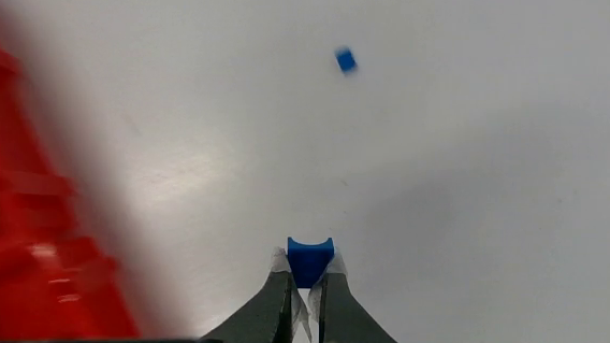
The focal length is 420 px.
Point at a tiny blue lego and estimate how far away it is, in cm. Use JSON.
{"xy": [308, 259], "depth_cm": 13.7}
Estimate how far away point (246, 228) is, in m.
0.321
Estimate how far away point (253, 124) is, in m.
0.318
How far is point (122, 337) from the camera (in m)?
0.269
